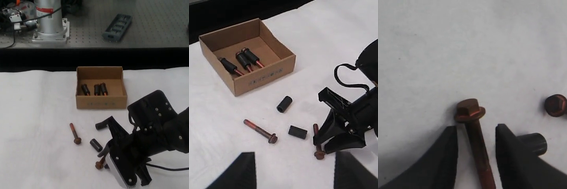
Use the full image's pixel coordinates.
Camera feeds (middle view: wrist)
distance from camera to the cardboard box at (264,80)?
0.552 m
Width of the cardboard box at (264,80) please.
0.161 m
